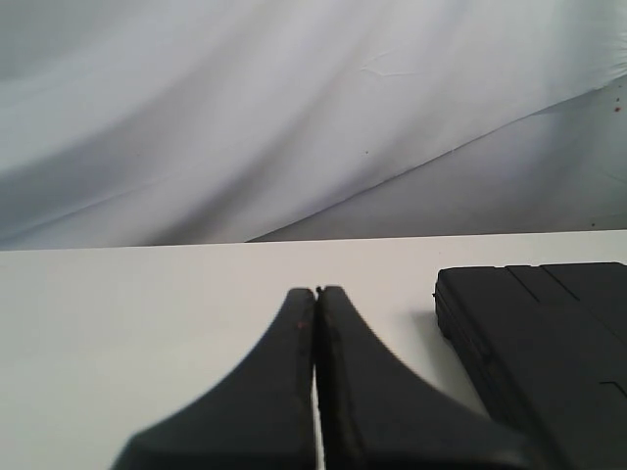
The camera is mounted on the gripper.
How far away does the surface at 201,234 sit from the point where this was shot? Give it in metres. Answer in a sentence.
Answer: The camera is 0.957 m from the surface at 201,234.
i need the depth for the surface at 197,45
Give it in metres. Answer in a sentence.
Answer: It's roughly 0.845 m from the lens.
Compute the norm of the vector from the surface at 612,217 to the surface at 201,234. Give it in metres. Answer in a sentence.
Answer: I'd say 0.858 m.
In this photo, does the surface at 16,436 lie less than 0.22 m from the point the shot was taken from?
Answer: no
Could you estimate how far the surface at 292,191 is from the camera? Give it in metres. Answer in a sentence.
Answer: That's 0.943 m.
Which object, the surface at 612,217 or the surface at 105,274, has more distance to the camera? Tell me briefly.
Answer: Looks like the surface at 612,217.
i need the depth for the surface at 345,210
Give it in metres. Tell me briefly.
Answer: Roughly 0.972 m.
